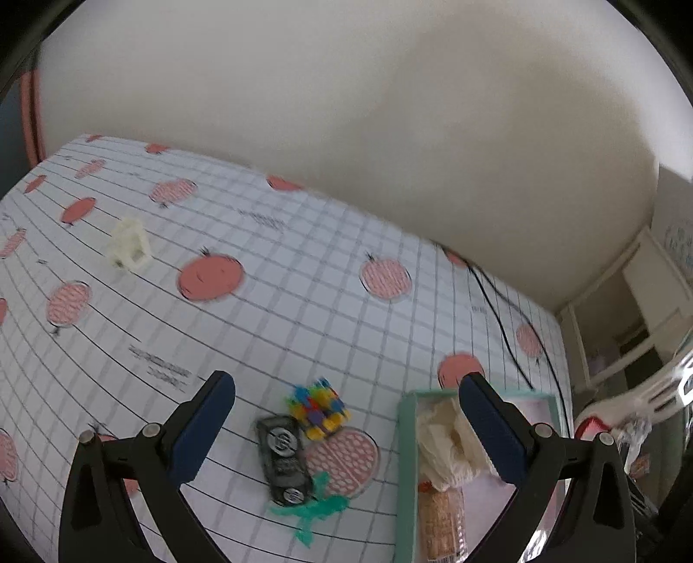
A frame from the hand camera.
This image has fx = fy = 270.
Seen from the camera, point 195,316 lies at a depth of 22.0 cm.
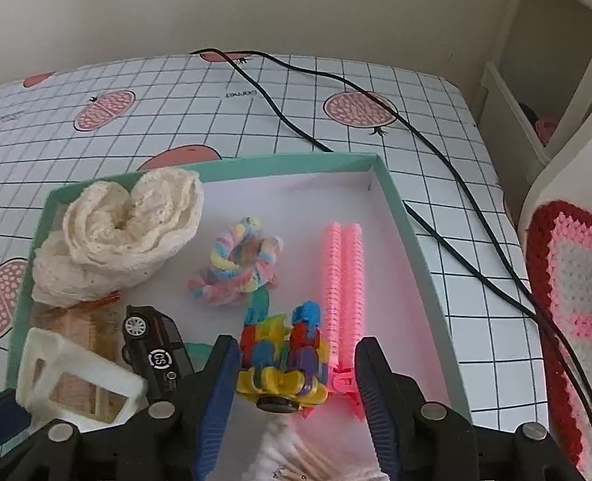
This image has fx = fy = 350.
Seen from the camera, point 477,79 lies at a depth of 42.0 cm.
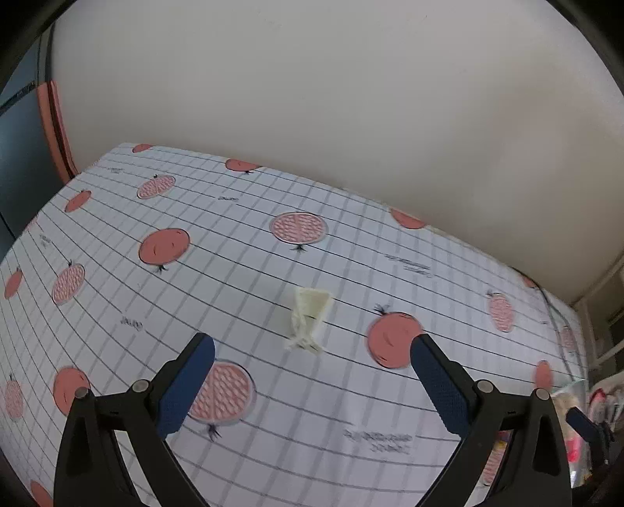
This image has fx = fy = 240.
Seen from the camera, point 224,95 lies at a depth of 36.1 cm.
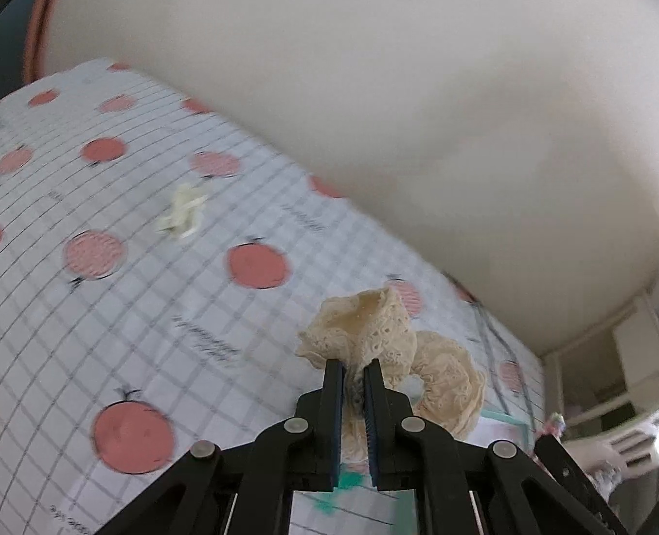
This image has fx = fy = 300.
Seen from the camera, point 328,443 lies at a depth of 7.1 cm.
